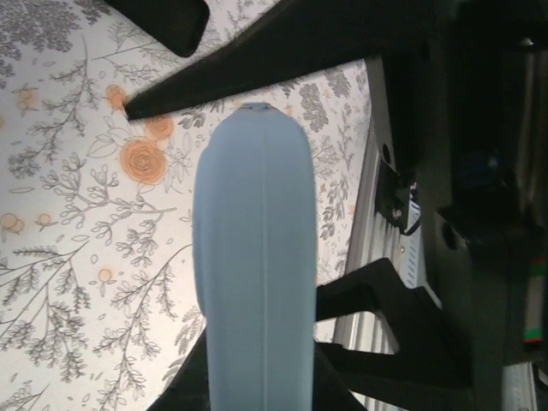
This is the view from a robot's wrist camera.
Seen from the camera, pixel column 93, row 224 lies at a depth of 25.5 cm.
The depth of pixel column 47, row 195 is 23.8 cm.
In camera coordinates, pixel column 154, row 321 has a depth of 26.9 cm.
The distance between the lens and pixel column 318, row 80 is 50.9 cm.
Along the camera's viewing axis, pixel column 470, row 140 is 9.8 cm out.
